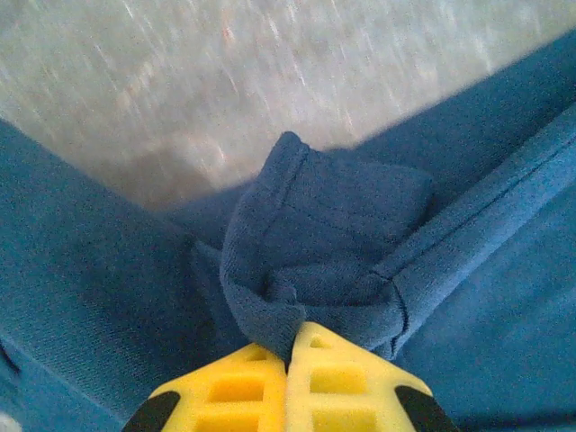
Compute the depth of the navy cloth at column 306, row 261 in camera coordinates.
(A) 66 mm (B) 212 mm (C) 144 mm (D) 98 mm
C
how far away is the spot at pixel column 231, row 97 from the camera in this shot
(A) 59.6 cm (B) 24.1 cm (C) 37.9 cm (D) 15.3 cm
D
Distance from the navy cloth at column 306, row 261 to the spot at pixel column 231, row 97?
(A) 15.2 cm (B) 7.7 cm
B
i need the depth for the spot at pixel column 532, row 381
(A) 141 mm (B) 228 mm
A
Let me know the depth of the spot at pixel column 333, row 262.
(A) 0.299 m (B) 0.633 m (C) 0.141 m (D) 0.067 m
C
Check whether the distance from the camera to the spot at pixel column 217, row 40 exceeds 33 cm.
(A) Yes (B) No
B
